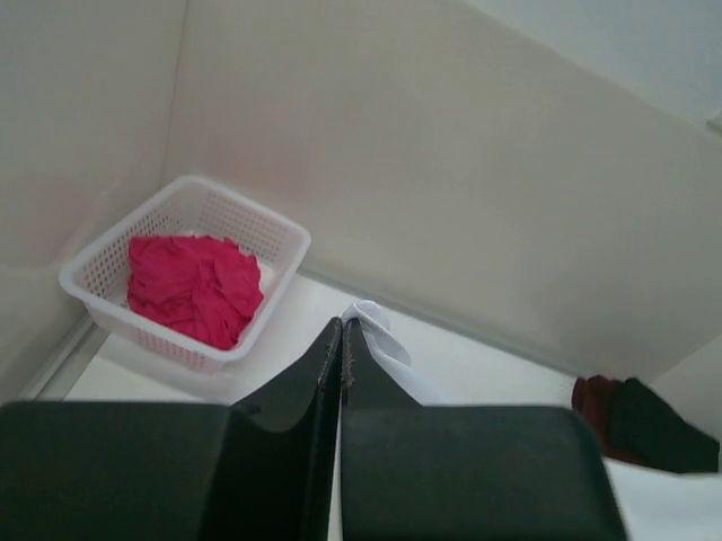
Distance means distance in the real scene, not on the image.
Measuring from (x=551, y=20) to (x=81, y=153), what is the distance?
654 millimetres

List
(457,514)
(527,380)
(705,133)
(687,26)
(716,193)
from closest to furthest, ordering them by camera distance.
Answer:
1. (457,514)
2. (687,26)
3. (705,133)
4. (716,193)
5. (527,380)

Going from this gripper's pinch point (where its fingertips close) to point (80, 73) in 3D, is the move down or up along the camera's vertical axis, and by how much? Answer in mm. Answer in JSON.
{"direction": "up", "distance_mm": 224}

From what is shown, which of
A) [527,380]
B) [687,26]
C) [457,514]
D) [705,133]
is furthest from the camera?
[527,380]

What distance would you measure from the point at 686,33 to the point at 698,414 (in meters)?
0.757

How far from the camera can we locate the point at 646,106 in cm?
65.9

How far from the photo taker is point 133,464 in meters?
0.031

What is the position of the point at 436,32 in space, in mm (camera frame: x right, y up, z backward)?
(106, 343, -622)

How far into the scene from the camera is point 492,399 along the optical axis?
33.88 inches

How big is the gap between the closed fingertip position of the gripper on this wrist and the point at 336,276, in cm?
77.8

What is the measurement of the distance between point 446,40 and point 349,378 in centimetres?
65.4

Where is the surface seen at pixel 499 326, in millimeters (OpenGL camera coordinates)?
(306, -115, -982)

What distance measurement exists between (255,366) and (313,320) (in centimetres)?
15.6

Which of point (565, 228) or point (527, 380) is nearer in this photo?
point (565, 228)

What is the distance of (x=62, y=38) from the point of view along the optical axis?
40.4 centimetres

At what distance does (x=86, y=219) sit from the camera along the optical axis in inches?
23.15

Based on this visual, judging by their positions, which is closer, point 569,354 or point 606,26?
point 606,26

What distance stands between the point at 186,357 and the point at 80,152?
28.6 cm

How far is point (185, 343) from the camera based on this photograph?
1.829 feet

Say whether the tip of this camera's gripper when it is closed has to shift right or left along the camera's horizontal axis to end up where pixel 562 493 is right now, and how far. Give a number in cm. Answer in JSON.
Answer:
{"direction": "right", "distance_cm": 2.0}

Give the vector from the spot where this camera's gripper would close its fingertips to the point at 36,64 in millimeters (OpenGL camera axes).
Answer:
(-278, 201, -235)

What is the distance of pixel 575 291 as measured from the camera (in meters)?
0.899

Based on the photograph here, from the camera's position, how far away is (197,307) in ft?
2.198

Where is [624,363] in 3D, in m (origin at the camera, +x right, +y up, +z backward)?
(0.614, -0.207, -1.023)

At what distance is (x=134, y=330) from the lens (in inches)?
22.77

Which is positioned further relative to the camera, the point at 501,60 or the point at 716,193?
the point at 716,193

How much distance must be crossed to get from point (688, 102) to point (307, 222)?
0.663 meters
